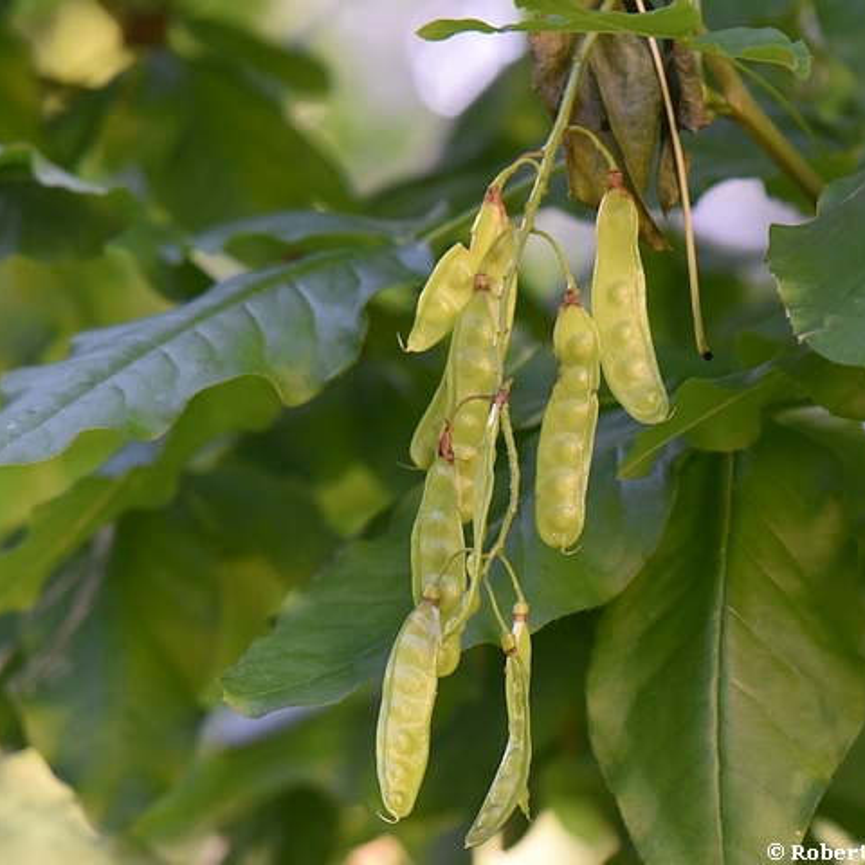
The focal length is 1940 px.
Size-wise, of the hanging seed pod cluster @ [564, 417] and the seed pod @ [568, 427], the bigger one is the hanging seed pod cluster.
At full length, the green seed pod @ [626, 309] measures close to 4.7 centimetres.
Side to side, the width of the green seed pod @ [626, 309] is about 1.0 centimetres.
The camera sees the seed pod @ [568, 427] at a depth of 34.7 centimetres.
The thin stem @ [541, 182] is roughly 0.2 centimetres across.
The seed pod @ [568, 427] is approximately 0.9 centimetres in width.
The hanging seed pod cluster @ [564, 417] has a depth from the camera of 34.8 centimetres.
